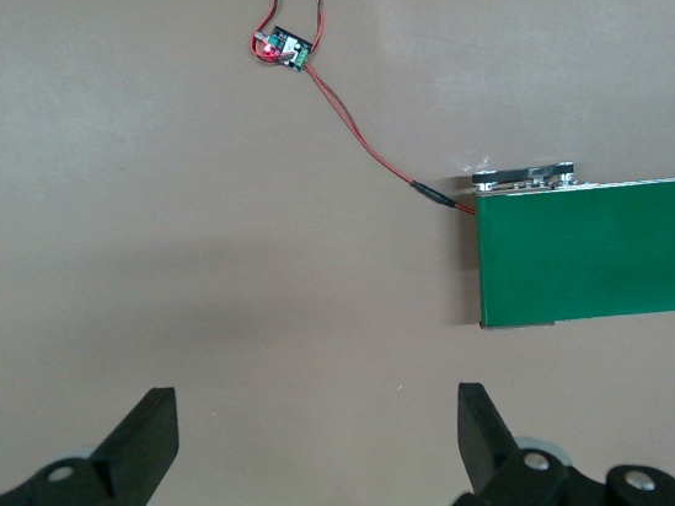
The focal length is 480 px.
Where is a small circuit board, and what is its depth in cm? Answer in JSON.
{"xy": [288, 44], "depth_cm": 55.0}
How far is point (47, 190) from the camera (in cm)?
58.9
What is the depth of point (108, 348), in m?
0.619
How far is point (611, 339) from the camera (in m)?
0.610
